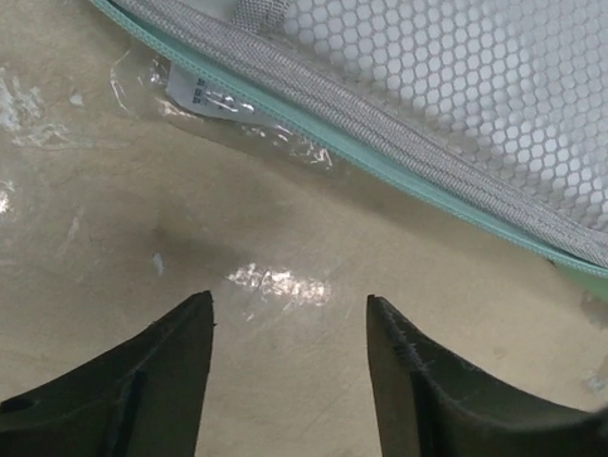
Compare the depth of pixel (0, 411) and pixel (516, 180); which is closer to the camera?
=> Should be pixel (0, 411).
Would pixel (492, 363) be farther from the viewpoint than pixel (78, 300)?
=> Yep.
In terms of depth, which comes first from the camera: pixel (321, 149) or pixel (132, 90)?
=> I'd say pixel (132, 90).
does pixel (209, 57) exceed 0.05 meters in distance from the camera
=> Yep.
